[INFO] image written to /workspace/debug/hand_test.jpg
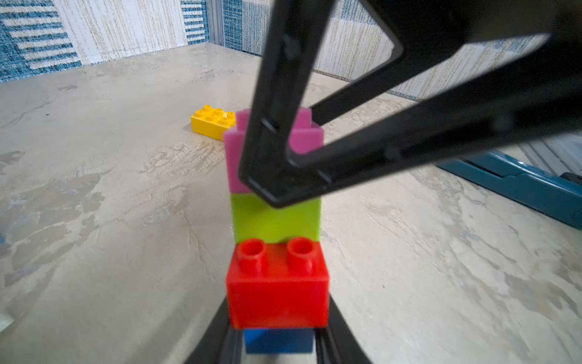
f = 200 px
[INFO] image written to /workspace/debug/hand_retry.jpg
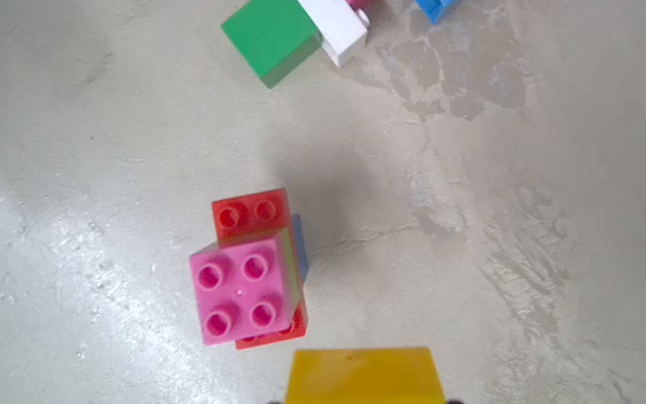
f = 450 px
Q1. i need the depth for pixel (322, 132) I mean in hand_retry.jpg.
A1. Close to 0.268 metres.

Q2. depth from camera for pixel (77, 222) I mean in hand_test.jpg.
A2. 0.147 metres from the camera.

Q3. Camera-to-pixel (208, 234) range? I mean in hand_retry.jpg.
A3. 0.274 metres, roughly.

